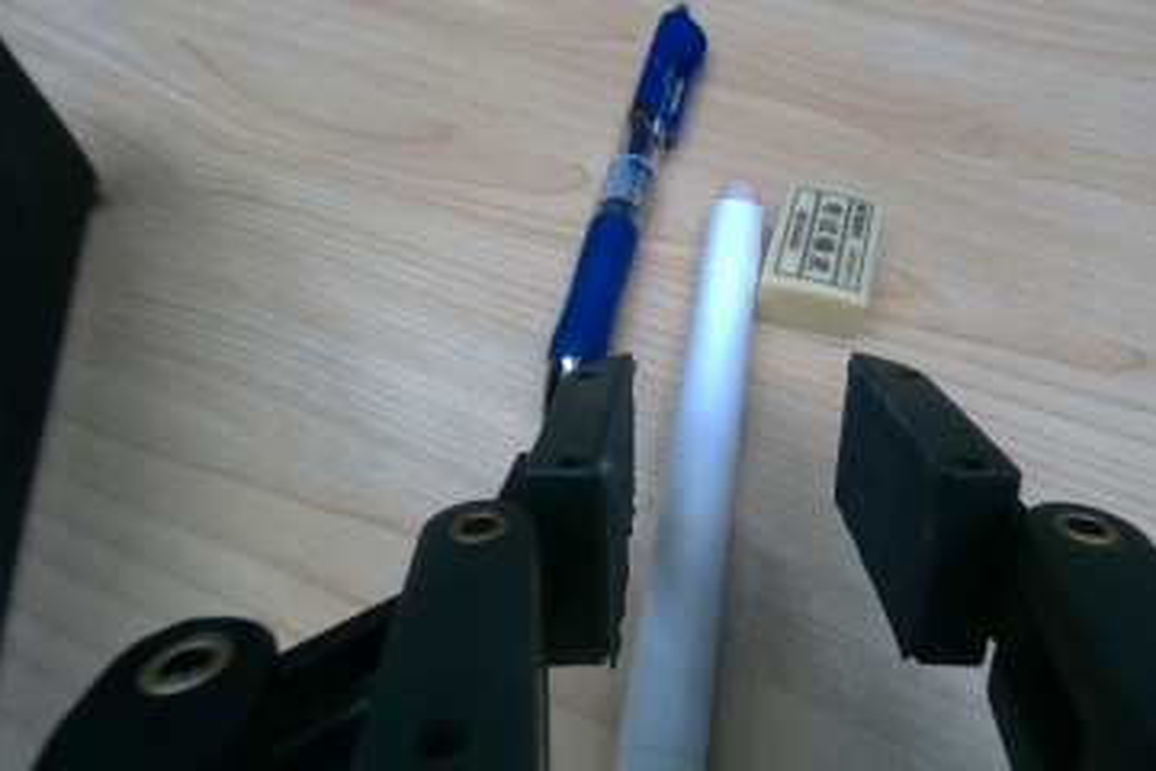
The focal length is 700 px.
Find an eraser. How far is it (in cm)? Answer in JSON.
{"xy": [820, 242], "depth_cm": 14.9}
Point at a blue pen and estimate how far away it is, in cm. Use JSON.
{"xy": [627, 194], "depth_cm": 15.9}
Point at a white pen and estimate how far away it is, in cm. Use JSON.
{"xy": [708, 435], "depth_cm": 12.7}
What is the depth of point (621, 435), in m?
0.09
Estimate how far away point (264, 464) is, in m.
0.13
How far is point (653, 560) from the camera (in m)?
0.12
